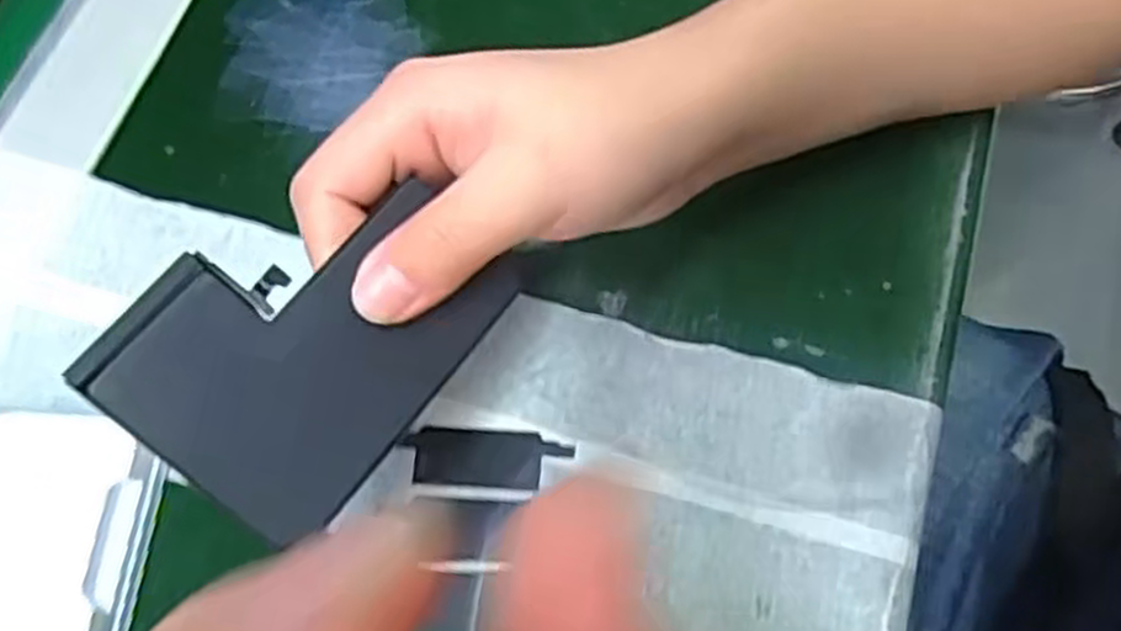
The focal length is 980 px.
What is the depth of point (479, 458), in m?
0.298
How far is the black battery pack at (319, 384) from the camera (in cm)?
23.4
